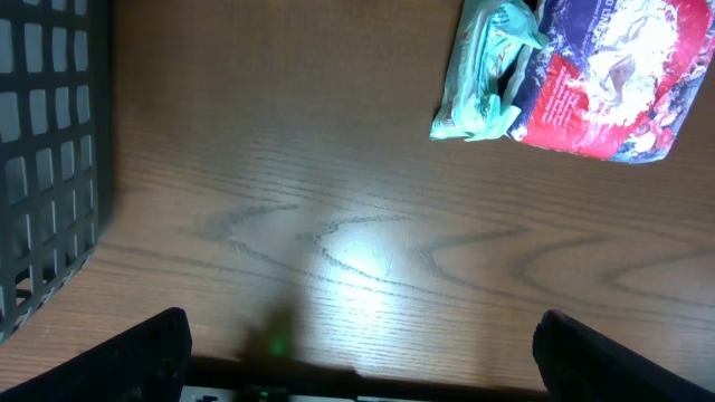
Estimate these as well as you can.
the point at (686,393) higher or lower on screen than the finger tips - Lower.
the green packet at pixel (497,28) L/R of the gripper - Right.
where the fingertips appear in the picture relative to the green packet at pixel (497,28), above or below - Below.
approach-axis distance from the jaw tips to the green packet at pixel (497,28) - 20.5 centimetres.
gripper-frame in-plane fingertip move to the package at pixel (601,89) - Right 16.9 centimetres, up 3.2 centimetres.
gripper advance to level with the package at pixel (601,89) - 19.0 centimetres.
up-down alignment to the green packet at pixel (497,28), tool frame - Up 7.0 centimetres.
